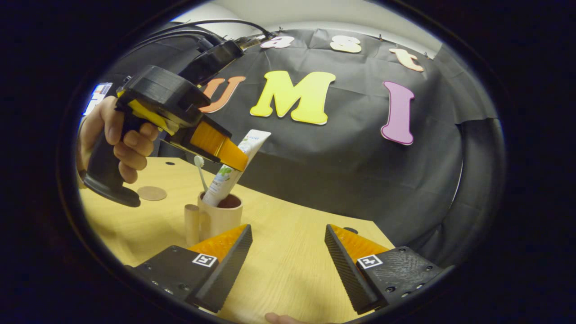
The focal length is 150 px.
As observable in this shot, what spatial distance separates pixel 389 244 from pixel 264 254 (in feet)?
1.207

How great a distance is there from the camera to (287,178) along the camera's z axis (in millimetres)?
568

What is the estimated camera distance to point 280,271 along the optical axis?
0.593ft

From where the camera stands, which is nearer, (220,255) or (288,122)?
(220,255)

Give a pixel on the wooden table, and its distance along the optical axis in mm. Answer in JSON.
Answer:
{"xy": [288, 274], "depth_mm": 175}

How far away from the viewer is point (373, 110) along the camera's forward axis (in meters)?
0.448

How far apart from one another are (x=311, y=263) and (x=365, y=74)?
0.790m

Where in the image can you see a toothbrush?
(199,164)

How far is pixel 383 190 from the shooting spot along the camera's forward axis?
45.9 cm

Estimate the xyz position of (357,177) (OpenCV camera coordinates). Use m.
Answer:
(0.246, 0.051, 0.491)

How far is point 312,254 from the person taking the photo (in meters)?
0.244

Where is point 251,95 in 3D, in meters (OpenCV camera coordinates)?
(-0.191, -0.392, 0.608)

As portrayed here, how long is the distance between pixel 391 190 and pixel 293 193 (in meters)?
0.395

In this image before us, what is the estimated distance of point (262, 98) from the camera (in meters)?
0.592

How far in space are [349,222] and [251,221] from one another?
34.7 cm

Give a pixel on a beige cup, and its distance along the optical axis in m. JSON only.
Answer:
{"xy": [220, 220], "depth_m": 0.198}

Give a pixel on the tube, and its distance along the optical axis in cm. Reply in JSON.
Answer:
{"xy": [222, 182], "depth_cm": 21.2}

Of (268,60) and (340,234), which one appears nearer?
(340,234)

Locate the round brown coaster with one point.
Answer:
[151,194]

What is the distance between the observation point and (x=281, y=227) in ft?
1.118

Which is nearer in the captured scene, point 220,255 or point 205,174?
point 220,255

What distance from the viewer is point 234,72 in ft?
2.140
